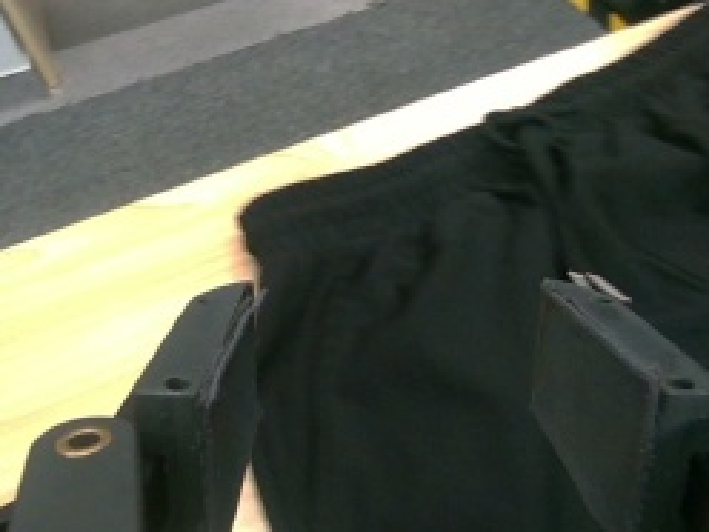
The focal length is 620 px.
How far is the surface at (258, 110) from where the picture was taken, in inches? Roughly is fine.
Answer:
49 inches
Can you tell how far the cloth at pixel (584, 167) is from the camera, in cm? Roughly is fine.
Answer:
32 centimetres
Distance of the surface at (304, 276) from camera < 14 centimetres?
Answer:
no
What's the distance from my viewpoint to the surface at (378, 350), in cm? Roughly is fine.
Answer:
28 centimetres
